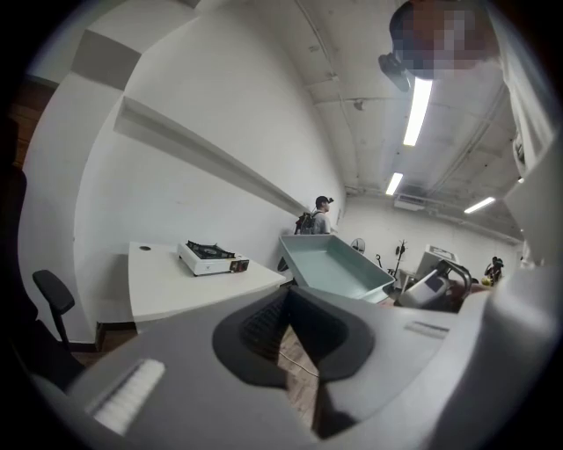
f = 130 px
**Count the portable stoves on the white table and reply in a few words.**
One stove

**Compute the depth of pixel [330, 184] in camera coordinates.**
Approximately 2.98 m.

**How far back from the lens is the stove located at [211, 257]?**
Approximately 0.58 m.

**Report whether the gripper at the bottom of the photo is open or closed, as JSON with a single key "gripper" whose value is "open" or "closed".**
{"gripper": "open"}

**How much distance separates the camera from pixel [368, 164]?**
Approximately 2.95 m.

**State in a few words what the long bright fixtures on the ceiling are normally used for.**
Lighting the room

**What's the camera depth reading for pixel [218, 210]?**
Approximately 1.08 m.

